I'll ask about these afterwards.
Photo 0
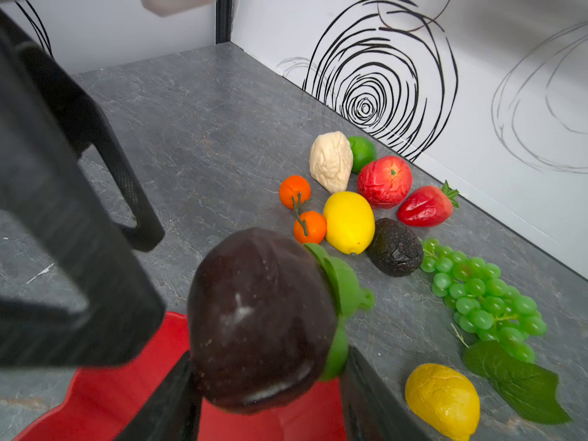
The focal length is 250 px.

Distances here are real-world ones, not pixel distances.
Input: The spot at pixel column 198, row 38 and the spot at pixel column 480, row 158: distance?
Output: 68.5 cm
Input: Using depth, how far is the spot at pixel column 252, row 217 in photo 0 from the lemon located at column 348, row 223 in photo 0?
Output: 12.5 cm
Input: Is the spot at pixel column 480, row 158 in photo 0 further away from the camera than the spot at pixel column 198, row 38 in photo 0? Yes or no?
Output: No
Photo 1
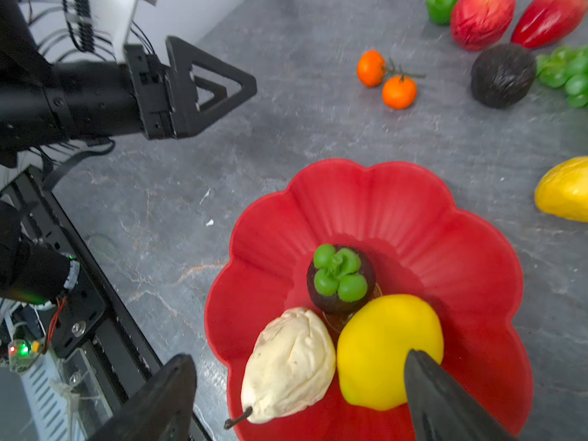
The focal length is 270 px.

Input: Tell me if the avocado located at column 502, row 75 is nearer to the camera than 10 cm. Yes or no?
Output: No
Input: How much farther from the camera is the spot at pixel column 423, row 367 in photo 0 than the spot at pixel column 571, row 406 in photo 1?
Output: 6.2 cm
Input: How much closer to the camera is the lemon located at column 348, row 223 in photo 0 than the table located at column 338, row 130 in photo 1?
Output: 6.4 cm
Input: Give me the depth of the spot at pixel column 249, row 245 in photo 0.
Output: 8.0 cm
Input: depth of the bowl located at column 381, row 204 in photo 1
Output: 28.1 cm
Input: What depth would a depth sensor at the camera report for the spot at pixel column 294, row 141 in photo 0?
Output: 45.5 cm
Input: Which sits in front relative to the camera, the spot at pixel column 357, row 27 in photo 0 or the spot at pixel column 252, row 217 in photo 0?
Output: The spot at pixel column 252, row 217 in photo 0
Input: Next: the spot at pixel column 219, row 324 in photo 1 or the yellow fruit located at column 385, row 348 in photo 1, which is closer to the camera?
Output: The yellow fruit located at column 385, row 348 in photo 1
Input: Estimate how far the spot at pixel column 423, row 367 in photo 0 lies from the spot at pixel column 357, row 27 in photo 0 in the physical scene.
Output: 54.9 cm
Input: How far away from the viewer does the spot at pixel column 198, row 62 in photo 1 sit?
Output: 21.0 cm
